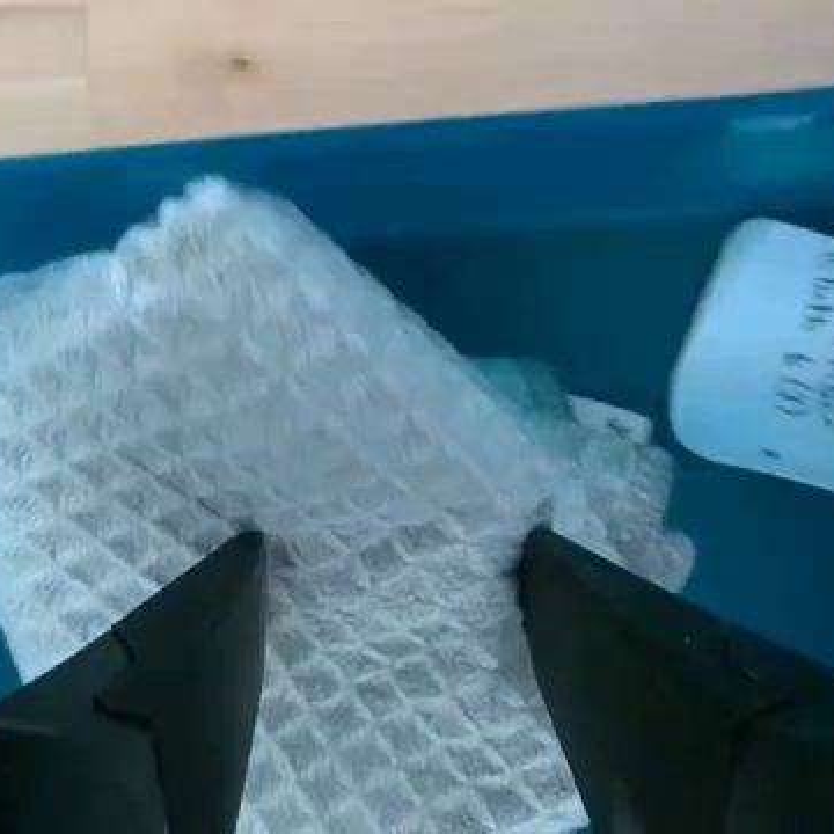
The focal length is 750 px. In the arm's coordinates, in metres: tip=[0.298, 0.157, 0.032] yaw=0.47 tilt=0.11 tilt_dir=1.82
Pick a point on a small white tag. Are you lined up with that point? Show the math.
Small white tag: pixel (805, 293)
Where the gripper would land: (388, 555)
Error right in the picture ≈ 0.076 m
Error up in the picture ≈ 0.035 m
Picture right, in the arm's axes = (cos(yaw), sin(yaw)) = (cos(0.47), sin(0.47)) = (0.892, 0.453)
Picture up, in the arm's axes = (-sin(yaw), cos(yaw)) = (-0.453, 0.892)
Move = error right × picture right + error up × picture up = 0.076 × (0.892, 0.453) + 0.035 × (-0.453, 0.892) = (0.052, 0.066) m
New position = tip + move = (0.298, 0.157) + (0.052, 0.066) = (0.350, 0.223) m
Length of the move = √(0.052² + 0.066²) = 0.084 m
Lined up (within 0.02 m)? 0.084 ≥ 0.02, so no
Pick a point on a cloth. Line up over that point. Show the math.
Cloth: pixel (202, 390)
Where the gripper would land: (388, 555)
Error right in the picture ≈ -0.027 m
Error up in the picture ≈ 0.025 m
Picture right, in the arm's axes = (cos(yaw), sin(yaw)) = (cos(0.47), sin(0.47)) = (0.892, 0.453)
Picture up, in the arm's axes = (-sin(yaw), cos(yaw)) = (-0.453, 0.892)
Move = error right × picture right + error up × picture up = -0.027 × (0.892, 0.453) + 0.025 × (-0.453, 0.892) = (-0.035, 0.010) m
New position = tip + move = (0.298, 0.157) + (-0.035, 0.010) = (0.263, 0.167) m
Length of the move = √((-0.035)² + 0.010²) = 0.036 m
Lined up before moving (within 0.02 m)? 0.036 ≥ 0.02, so no
